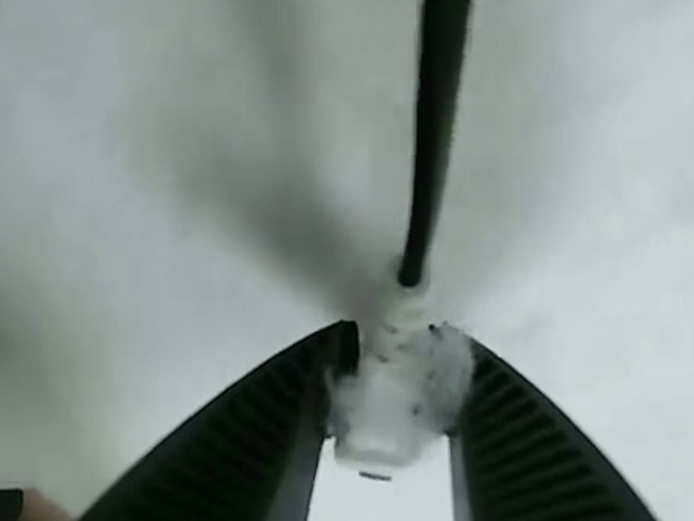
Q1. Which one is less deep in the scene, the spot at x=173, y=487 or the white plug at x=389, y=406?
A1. spot at x=173, y=487

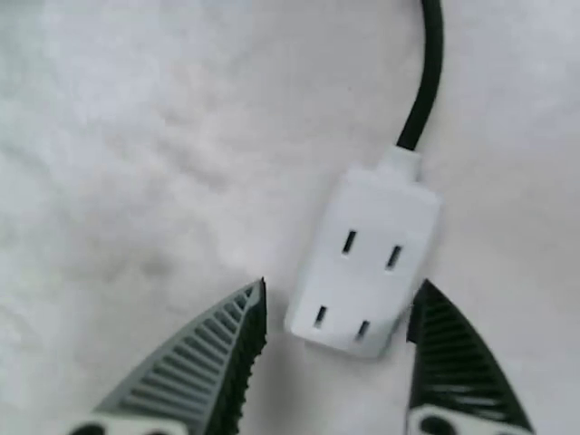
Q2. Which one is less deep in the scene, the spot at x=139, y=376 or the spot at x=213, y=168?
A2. spot at x=139, y=376

